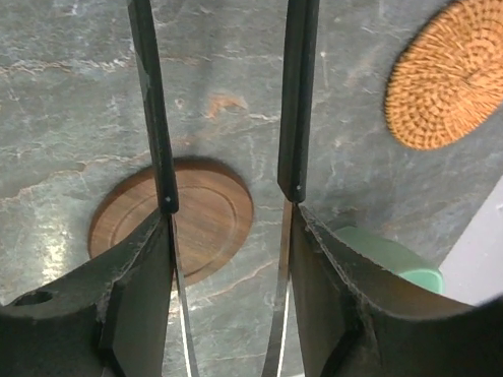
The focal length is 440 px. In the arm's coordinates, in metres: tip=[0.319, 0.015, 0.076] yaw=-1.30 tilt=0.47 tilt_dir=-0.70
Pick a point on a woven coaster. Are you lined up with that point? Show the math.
Woven coaster: at (459, 66)
Spot straight below the gripper: (175, 120)
Offset right in the picture ≈ 0.160 m
Offset up in the picture ≈ 0.004 m
Picture right, in the arm's axes = (cos(yaw), sin(yaw)) = (cos(-1.30), sin(-1.30)) = (0.267, -0.964)
Picture up, in the arm's axes = (-sin(yaw), cos(yaw)) = (0.964, 0.267)
Move = offset right × picture right + offset up × picture up = 0.160 × (0.267, -0.964) + 0.004 × (0.964, 0.267) = (0.047, -0.153) m
Target = tip + move = (0.319, 0.015) + (0.047, -0.153) = (0.366, -0.138) m
Distance to move = √(0.047² + (-0.153)²) = 0.160 m
Lined up (within 0.02 m)? 0.160 ≥ 0.02, so no
